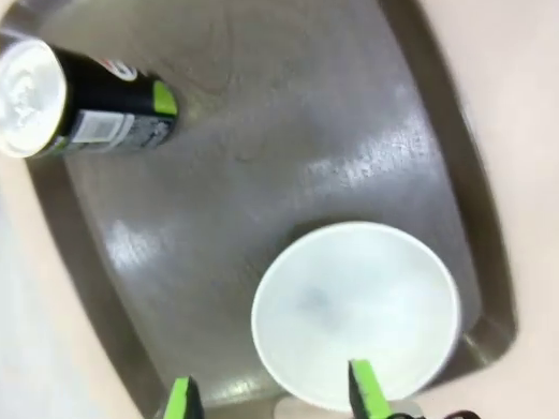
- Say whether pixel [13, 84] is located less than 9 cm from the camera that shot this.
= No
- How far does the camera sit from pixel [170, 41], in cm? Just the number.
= 22.1
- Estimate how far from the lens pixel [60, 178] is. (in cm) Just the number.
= 24.7
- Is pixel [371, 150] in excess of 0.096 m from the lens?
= Yes
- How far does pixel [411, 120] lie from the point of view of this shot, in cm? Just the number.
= 22.6
